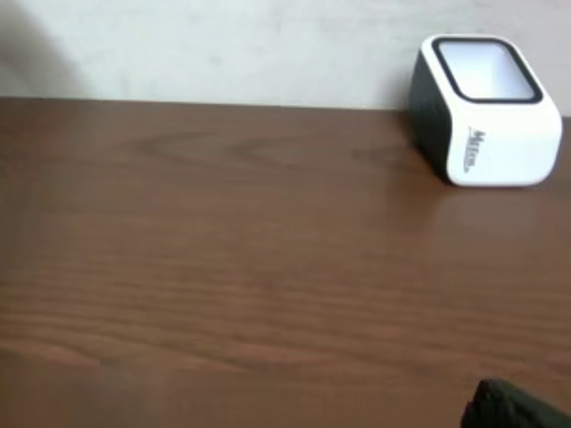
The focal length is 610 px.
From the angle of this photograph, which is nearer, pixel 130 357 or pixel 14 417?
pixel 14 417

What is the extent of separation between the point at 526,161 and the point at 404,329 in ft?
0.705

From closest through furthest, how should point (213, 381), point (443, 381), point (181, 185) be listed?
point (213, 381) → point (443, 381) → point (181, 185)

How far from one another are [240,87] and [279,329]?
31.8cm

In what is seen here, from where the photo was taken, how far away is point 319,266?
40.9cm

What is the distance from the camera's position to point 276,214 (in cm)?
45.5

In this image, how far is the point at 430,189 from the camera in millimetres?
511

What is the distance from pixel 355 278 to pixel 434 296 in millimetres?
48

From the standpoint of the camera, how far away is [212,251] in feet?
1.336

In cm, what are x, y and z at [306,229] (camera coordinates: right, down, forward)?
(1.3, 1.1, 44.3)

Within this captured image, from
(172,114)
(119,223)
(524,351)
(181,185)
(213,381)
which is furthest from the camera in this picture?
(172,114)

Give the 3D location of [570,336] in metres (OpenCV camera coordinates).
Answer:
(0.157, 0.069, 0.384)

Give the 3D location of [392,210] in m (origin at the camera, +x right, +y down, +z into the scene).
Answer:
(0.077, -0.003, 0.479)

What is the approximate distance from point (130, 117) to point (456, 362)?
1.184 ft

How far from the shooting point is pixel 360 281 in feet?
1.316

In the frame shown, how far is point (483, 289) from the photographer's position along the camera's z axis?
1.347 ft

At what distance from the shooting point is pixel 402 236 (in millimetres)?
451

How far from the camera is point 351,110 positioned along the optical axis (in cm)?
63.4

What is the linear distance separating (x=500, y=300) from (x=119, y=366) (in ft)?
0.768

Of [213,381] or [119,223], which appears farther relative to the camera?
[119,223]

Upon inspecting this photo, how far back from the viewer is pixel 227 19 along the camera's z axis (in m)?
0.568

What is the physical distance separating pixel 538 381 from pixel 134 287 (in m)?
0.226

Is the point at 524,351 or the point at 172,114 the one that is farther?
the point at 172,114
